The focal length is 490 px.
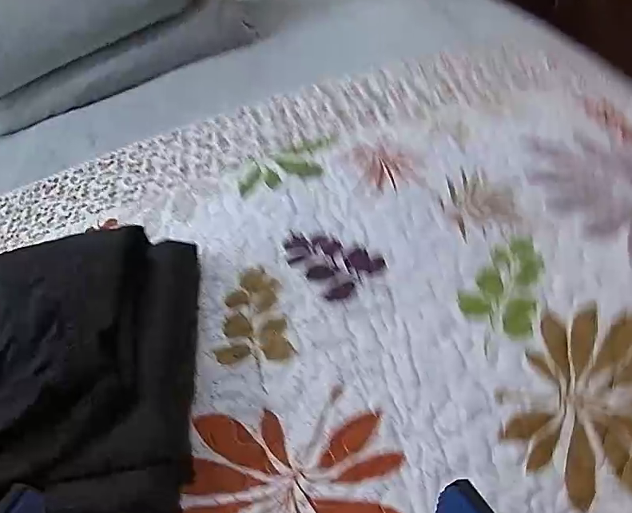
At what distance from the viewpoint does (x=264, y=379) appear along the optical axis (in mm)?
312

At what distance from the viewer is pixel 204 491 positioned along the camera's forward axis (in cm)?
25.7

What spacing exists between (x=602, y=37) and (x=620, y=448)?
1958mm

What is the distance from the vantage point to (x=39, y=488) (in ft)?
0.792

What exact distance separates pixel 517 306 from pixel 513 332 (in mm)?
23

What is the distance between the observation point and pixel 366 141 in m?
0.524

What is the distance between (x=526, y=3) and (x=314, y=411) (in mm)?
1857

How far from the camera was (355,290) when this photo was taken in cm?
36.0

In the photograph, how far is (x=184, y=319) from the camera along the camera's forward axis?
1.130ft

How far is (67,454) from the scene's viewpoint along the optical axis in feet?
0.811

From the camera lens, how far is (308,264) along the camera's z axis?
389 mm

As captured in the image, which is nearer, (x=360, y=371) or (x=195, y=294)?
(x=360, y=371)

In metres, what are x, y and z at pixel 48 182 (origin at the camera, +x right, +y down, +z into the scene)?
(-0.404, -0.129, 0.676)

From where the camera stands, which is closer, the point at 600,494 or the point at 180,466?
the point at 600,494

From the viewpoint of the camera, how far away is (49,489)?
24.1 centimetres

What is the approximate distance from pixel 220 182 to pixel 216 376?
0.266 metres

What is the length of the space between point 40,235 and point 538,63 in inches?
28.40

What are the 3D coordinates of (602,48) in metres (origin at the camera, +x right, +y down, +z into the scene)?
(1.163, -0.875, 1.599)

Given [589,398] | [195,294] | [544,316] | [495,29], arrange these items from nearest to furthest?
[589,398]
[544,316]
[195,294]
[495,29]

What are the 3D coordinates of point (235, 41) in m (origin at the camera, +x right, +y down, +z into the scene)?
(-0.143, -0.433, 0.909)

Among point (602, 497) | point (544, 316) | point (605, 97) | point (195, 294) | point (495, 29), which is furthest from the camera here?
point (495, 29)

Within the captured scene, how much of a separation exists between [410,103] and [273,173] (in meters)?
0.195

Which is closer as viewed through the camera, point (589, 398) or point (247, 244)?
point (589, 398)
